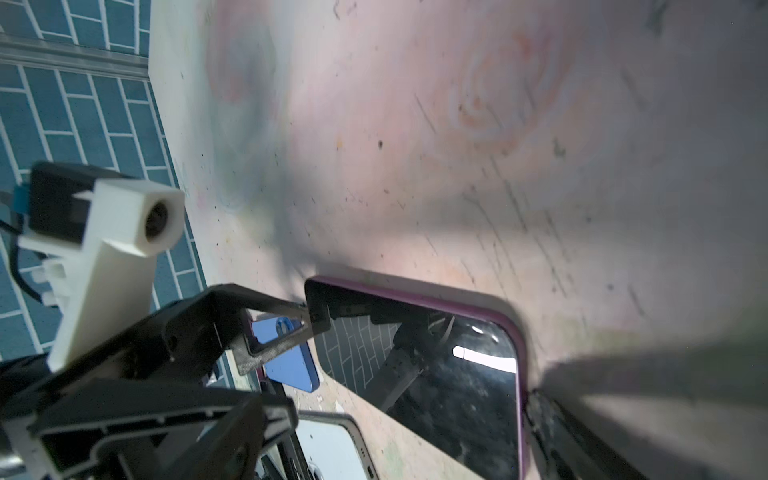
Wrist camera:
- Compute the distance from the fingertips to the purple-edged phone. I need it in centimetres. Answer in JSON.
- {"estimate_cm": 3.6}
